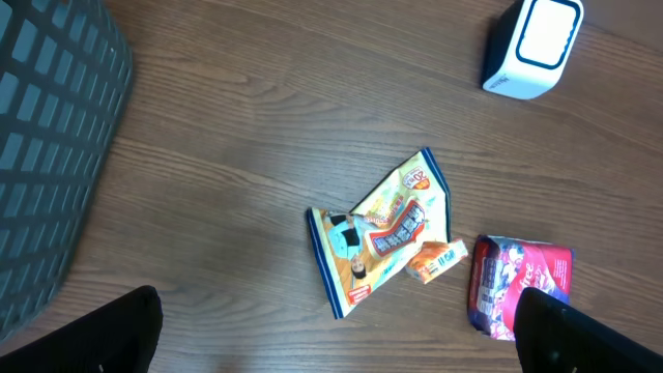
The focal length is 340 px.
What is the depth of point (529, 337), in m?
0.08
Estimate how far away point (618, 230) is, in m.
0.54
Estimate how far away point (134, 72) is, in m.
0.42
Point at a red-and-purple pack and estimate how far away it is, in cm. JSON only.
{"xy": [516, 264], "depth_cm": 44.0}
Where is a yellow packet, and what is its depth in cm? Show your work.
Position in the image: (367, 239)
Endpoints: (319, 267), (450, 197)
Apparent span = √((450 − 319)² + (267 − 197)²) = 149 px
True span ≈ 19.9 cm
Distance from the camera = focal length × true span / apparent span = 340 × 19.9 / 149 = 45.4 cm
